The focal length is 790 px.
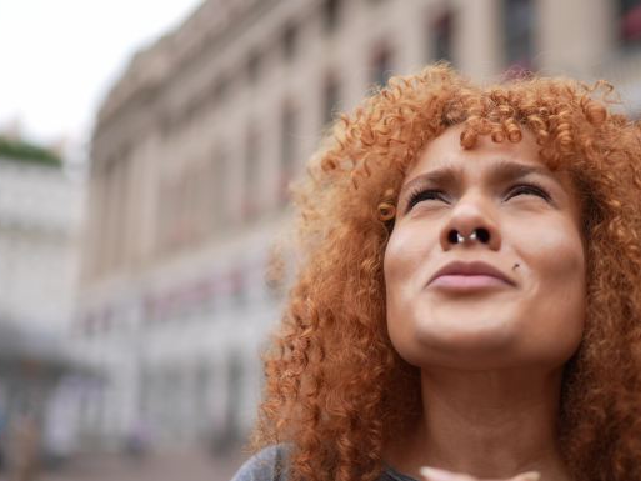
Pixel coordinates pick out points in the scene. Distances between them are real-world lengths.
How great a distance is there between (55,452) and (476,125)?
17508 mm

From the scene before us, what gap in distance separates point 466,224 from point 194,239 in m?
26.6

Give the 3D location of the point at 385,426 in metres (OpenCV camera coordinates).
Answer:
(0.14, 0.41, 1.72)

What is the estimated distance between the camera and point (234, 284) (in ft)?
81.0

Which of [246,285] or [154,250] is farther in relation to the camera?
[154,250]

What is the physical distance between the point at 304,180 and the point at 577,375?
37.5 inches

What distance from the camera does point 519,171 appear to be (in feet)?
5.34

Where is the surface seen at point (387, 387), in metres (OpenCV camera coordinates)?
(0.15, 0.33, 1.78)

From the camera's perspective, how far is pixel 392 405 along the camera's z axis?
1.76 meters

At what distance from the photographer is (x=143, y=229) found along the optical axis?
31.4m

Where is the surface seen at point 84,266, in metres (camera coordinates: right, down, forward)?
(-11.01, 1.22, 37.29)

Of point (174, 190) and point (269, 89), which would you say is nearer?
point (269, 89)

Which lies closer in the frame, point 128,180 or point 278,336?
point 278,336

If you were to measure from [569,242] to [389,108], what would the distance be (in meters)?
0.60

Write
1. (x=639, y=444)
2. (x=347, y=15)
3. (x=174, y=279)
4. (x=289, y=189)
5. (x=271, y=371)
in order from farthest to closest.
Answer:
(x=174, y=279) → (x=347, y=15) → (x=289, y=189) → (x=271, y=371) → (x=639, y=444)

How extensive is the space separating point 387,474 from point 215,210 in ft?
83.4

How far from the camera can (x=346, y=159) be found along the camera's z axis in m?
2.04

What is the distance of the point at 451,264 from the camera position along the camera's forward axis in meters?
1.50

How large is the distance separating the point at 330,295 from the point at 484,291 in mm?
506

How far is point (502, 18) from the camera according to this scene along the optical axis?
51.6 ft

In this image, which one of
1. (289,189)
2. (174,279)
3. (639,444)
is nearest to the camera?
(639,444)

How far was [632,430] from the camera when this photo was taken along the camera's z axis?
5.19ft

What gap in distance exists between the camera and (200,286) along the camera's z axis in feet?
88.1
